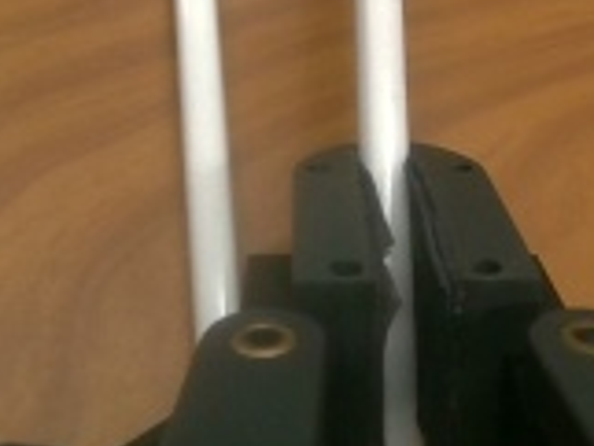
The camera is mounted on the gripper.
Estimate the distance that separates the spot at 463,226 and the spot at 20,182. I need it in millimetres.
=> 64 millimetres
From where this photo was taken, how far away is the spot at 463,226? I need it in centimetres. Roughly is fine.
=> 8 centimetres
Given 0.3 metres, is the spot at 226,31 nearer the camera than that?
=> Yes
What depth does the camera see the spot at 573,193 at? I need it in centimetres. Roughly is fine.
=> 13 centimetres
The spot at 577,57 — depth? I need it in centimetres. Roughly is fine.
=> 14 centimetres
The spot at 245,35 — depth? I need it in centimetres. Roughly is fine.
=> 13 centimetres
